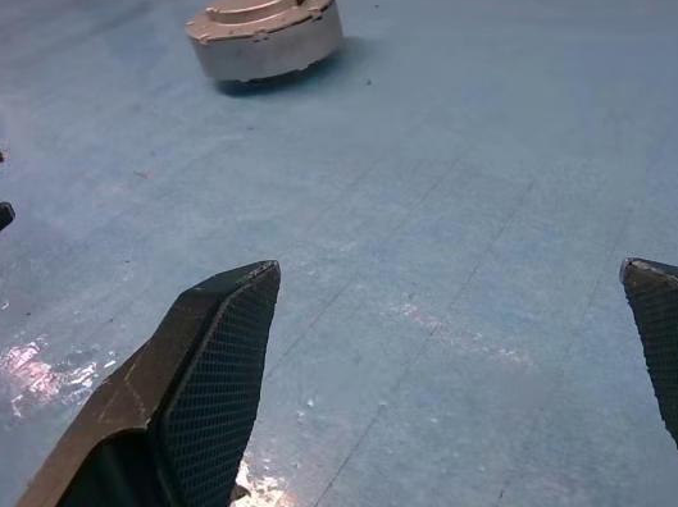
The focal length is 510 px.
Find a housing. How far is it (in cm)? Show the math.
Pixel: (263, 30)
Edges: (193, 47), (339, 13)
Span in pixels = sqrt((339 - 193)^2 + (47 - 13)^2) = 150 px
Real span ≈ 9.9 cm
Distance from the camera = focal length * real span / span in pixels = 510 * 9.9 / 150 = 33.7 cm
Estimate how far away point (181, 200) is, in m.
0.266
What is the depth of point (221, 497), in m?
0.071
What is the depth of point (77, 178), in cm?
30.3
